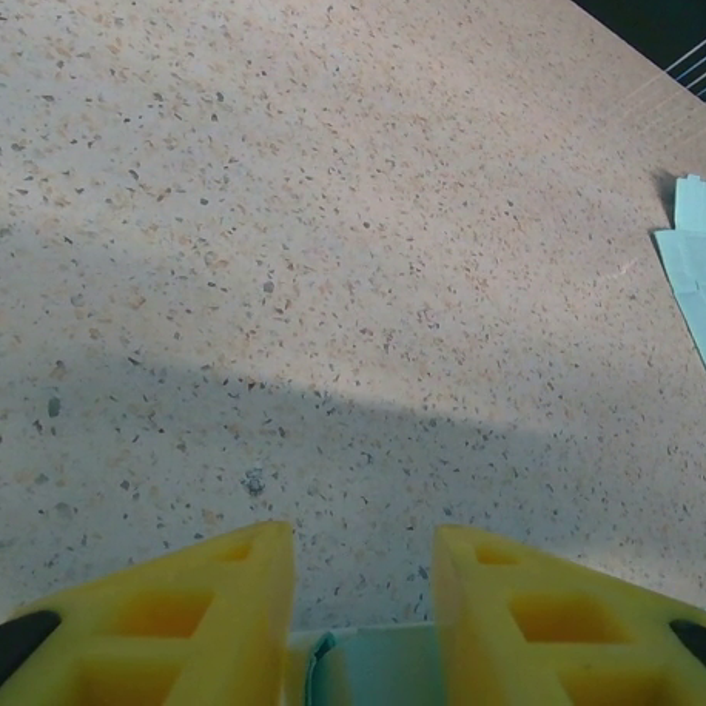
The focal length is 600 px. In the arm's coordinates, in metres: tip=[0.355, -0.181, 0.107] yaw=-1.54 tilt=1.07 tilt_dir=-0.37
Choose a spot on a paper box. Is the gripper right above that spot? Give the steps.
Paper box: at (401, 668)
Spot straight below the gripper: (159, 587)
Gap right in the image: about 0.004 m
Gap up in the image: about -0.016 m
Image right, in the arm's axes = (cos(yaw), sin(yaw)) = (cos(-1.54), sin(-1.54)) = (0.031, -1.000)
Image up, in the arm's axes = (-sin(yaw), cos(yaw)) = (1.000, 0.031)
Move = gap right * image right + gap up * image up = 0.004 * (0.031, -1.000) + (-0.016) * (1.000, 0.031) = (-0.016, -0.004) m
Goal = tip + move = (0.355, -0.181) + (-0.016, -0.004) = (0.339, -0.185) m
Distance to move = sqrt((-0.016)^2 + (-0.004)^2) = 0.016 m
Lined up (within 0.02 m)? 0.016 < 0.02, so yes
